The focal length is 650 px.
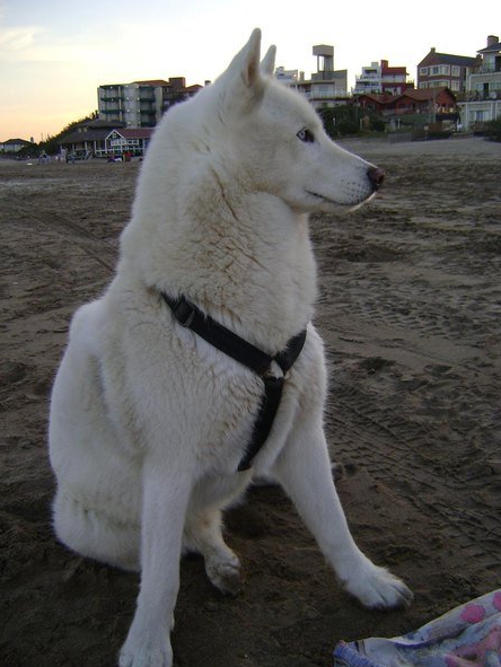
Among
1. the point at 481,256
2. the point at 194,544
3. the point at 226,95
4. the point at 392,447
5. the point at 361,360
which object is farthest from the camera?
the point at 481,256

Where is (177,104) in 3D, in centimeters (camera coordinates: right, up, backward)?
(-26, 83, -237)

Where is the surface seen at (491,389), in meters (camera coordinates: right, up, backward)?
(1.41, -0.33, -3.82)

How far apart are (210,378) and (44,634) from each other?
1.10 meters

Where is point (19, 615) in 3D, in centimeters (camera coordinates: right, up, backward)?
(-84, -103, -238)

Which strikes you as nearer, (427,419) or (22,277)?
(427,419)

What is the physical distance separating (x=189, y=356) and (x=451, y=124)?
185 feet

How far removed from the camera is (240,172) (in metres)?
2.17

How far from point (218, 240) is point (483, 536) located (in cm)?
162

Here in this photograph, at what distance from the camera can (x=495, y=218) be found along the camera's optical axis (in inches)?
336

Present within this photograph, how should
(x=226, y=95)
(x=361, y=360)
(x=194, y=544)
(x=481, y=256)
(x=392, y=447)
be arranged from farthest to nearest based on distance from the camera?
1. (x=481, y=256)
2. (x=361, y=360)
3. (x=392, y=447)
4. (x=194, y=544)
5. (x=226, y=95)

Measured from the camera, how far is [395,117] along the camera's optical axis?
59.2 metres

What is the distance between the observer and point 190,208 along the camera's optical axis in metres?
2.15

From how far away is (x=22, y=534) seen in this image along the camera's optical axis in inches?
111

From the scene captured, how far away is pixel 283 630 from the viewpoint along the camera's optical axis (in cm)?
227

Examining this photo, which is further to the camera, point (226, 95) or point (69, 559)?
point (69, 559)

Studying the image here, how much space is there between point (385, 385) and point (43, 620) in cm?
240

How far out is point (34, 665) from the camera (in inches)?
85.6

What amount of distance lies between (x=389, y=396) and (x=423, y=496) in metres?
0.98

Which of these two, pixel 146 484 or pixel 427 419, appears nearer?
pixel 146 484

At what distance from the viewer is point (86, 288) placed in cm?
681

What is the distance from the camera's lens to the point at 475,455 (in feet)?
10.5

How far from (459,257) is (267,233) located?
4.94 m
